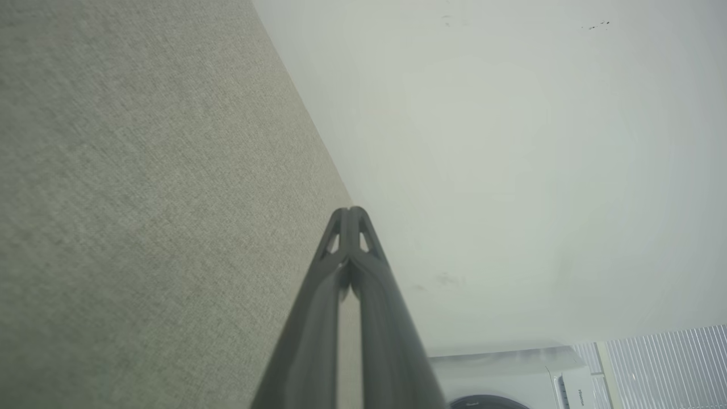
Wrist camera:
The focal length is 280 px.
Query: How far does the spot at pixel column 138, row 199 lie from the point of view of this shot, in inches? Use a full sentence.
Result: The distance from the camera to the spot at pixel column 138, row 199 is 5.7 inches.
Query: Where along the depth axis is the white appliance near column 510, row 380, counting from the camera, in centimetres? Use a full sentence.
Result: The z-distance from the camera to the white appliance near column 510, row 380 is 91.3 centimetres.
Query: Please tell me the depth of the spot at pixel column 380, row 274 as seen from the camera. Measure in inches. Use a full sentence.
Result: The spot at pixel column 380, row 274 lies at roughly 2.9 inches from the camera.
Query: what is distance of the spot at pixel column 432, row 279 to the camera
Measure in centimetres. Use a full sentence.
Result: The depth of the spot at pixel column 432, row 279 is 92.4 centimetres.
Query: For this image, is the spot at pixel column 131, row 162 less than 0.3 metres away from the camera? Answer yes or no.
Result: yes
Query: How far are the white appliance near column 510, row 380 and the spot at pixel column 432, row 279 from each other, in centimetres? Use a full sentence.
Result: The distance separating the white appliance near column 510, row 380 and the spot at pixel column 432, row 279 is roughly 44.0 centimetres.
